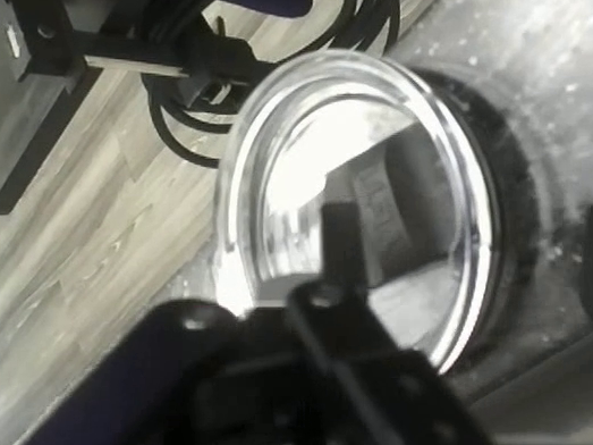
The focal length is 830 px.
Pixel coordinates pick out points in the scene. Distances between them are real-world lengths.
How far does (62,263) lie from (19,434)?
498 mm

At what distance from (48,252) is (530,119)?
6.594 feet

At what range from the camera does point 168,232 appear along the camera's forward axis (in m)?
1.71

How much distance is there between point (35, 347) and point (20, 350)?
8.5cm

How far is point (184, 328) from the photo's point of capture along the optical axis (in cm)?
11.6

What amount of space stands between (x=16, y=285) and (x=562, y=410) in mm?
2065

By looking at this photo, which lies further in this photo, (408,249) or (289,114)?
(289,114)

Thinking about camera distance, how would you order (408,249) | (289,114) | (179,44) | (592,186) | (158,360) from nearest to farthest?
1. (158,360)
2. (592,186)
3. (408,249)
4. (289,114)
5. (179,44)

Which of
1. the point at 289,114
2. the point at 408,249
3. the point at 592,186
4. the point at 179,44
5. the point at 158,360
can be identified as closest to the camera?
the point at 158,360

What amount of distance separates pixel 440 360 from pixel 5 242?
2216 millimetres

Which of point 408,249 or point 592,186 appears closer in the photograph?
point 592,186

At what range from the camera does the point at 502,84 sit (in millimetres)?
188

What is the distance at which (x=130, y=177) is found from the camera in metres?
1.81

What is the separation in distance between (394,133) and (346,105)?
1.7 cm

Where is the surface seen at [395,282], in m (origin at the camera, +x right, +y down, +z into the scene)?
(0.024, 0.014, 0.202)

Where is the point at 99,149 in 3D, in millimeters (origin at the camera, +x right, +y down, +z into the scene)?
(-448, -168, 1903)

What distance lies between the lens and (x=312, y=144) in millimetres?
217

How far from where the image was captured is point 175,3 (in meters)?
0.40

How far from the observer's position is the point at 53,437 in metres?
0.10

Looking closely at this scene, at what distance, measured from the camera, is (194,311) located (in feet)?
0.39

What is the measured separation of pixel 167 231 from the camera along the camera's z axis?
1.72m

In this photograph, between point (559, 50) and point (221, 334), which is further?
point (559, 50)

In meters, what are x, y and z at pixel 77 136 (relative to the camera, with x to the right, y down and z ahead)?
(-0.514, -0.203, 1.967)
